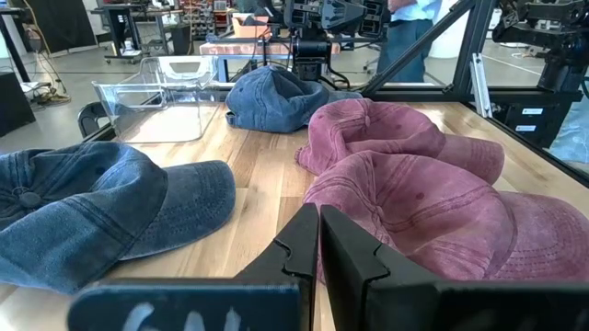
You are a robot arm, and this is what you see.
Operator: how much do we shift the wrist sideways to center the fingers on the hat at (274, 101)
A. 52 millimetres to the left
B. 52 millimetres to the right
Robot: A.
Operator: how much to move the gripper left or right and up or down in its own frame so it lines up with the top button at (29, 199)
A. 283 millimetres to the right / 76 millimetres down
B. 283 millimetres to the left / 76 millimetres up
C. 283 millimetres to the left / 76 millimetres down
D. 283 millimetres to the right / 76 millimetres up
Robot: C.
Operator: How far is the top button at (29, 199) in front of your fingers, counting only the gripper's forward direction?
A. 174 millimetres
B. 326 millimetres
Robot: A.
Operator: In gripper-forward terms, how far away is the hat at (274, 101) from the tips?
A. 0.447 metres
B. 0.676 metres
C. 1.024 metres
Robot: A.
